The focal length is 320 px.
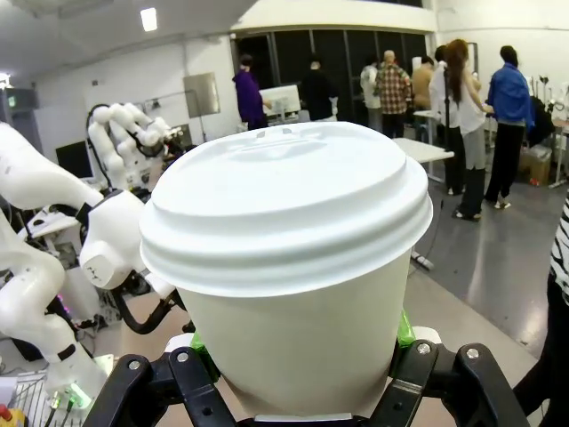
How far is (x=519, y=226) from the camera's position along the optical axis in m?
2.522

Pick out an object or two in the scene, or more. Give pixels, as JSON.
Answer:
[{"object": "cup", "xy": [288, 268]}]

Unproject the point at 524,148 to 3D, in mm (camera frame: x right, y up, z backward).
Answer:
(3224, 977, -3451)

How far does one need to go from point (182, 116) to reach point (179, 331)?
235.09 inches

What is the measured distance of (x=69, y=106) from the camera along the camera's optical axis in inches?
198.46

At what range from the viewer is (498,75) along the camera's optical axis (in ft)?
8.389

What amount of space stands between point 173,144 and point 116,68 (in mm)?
4575

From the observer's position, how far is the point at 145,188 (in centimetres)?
259.3

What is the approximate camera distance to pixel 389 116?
448.5 centimetres

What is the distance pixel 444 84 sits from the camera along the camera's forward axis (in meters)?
2.521

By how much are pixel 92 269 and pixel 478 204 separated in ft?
10.440

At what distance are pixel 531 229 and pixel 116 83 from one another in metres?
6.821

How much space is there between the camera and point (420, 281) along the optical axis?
212.6 centimetres

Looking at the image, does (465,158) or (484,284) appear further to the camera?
(465,158)

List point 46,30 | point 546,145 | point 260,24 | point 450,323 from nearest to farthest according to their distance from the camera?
point 450,323 < point 46,30 < point 546,145 < point 260,24

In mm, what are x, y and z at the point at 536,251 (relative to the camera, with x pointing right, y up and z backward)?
(2097, -254, -2116)

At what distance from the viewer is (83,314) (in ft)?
6.449
